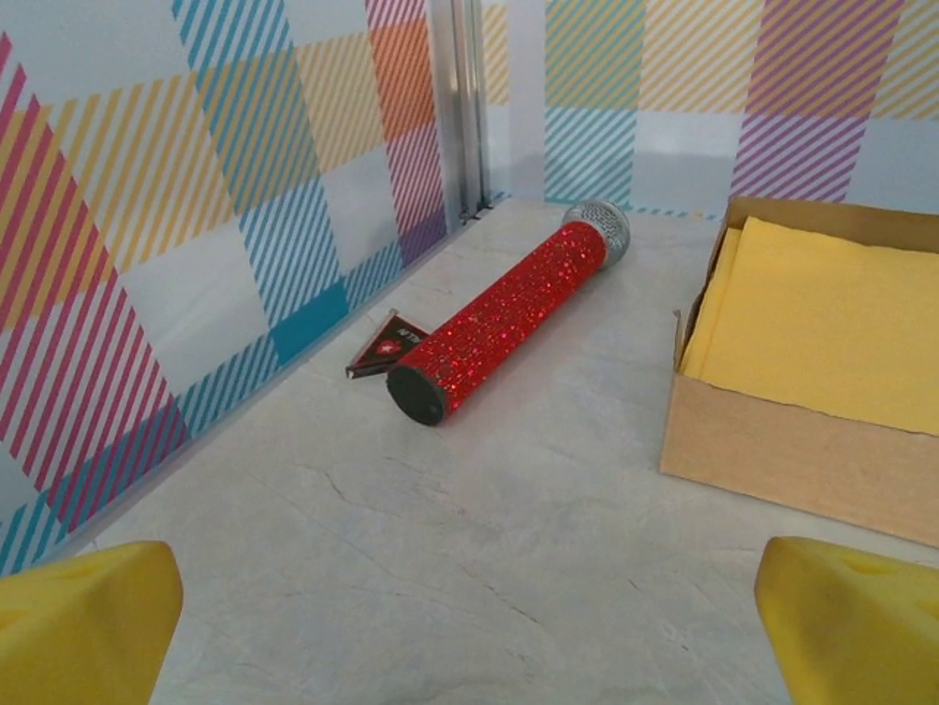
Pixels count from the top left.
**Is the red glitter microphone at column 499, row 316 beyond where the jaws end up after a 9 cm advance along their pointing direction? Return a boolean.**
true

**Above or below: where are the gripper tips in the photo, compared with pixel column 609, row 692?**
above

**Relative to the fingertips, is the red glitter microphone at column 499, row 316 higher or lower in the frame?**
higher

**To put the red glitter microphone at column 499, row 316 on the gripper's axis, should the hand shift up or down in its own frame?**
down

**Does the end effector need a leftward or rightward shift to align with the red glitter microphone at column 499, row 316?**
right

